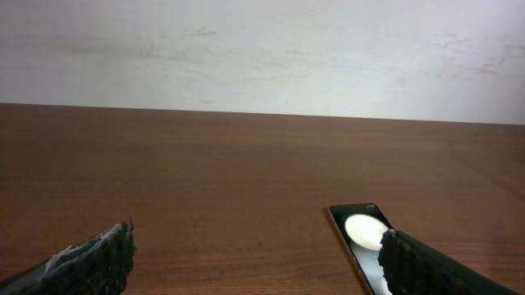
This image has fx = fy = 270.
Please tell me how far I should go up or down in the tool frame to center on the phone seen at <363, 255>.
6.6 inches down
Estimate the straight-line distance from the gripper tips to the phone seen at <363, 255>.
approx. 9.7 inches
